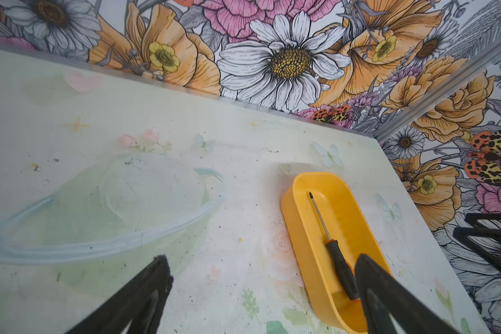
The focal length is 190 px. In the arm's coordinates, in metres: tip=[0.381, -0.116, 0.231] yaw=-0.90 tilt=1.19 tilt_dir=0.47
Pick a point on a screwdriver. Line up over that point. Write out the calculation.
Screwdriver: pixel (344, 272)
Going straight down, the gripper lands at: (190, 303)
Error right in the picture ≈ 0.255 m
Error up in the picture ≈ 0.045 m
Picture right, in the arm's axes = (cos(yaw), sin(yaw)) = (cos(-0.90), sin(-0.90)) = (0.622, -0.783)
Picture up, in the arm's axes = (-sin(yaw), cos(yaw)) = (0.783, 0.622)
Move = error right × picture right + error up × picture up = 0.255 × (0.622, -0.783) + 0.045 × (0.783, 0.622) = (0.194, -0.172) m
Goal = tip + move = (0.381, -0.116) + (0.194, -0.172) = (0.575, -0.288) m
Length of the move = √(0.194² + (-0.172)²) = 0.259 m
Lined up before the move (within 0.02 m)? 0.259 ≥ 0.02, so no
